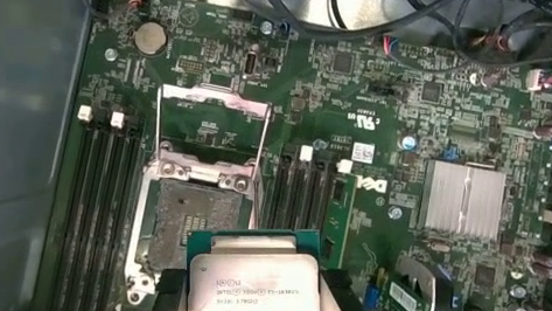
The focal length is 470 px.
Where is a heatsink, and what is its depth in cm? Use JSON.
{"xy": [461, 200], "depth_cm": 27.5}
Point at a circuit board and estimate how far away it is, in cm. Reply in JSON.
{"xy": [368, 119], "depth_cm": 29.1}
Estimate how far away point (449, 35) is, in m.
0.306
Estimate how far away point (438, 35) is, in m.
0.305
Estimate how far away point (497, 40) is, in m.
0.285
